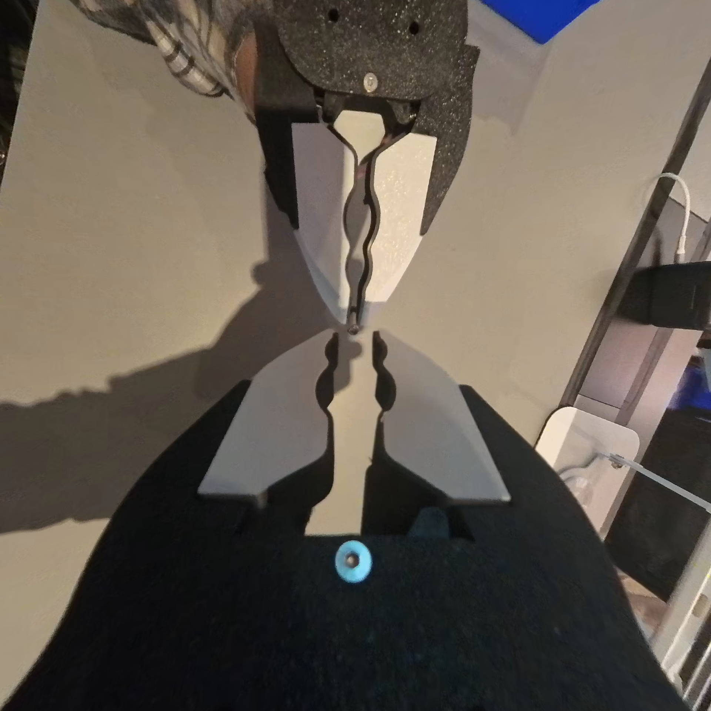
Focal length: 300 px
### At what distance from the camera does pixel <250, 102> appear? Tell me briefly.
16.8 cm from the camera.

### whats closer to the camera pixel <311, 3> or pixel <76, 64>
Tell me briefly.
Going with pixel <311, 3>.

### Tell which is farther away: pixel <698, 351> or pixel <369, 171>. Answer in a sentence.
Pixel <698, 351> is deeper.

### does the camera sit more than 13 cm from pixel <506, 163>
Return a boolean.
True

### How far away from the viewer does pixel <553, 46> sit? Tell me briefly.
Depth: 29.5 cm.

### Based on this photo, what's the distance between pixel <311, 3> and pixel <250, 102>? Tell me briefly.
Close to 7.7 cm.

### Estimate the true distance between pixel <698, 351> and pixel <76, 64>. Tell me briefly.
Around 190.7 cm, point to point.

